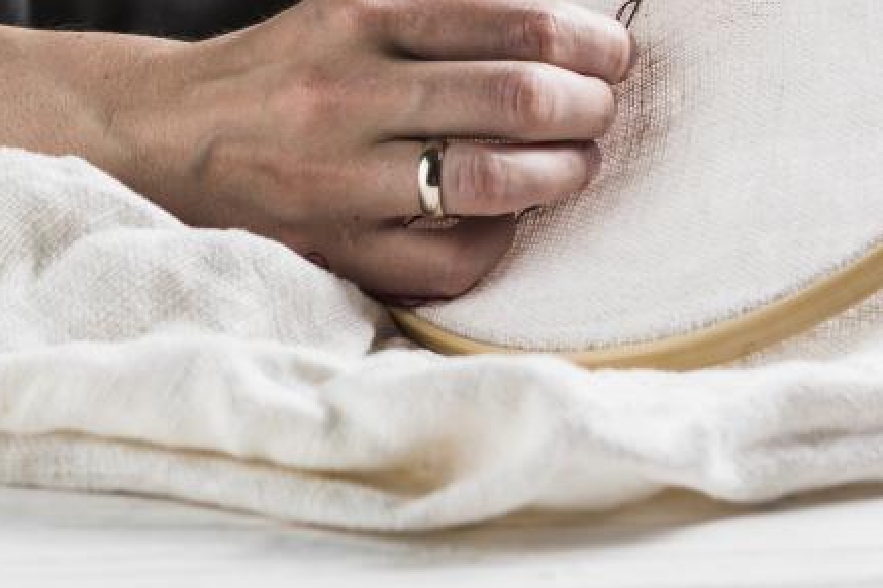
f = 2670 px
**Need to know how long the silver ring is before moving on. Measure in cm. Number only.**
2.0

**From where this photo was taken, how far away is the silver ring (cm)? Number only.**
69.6

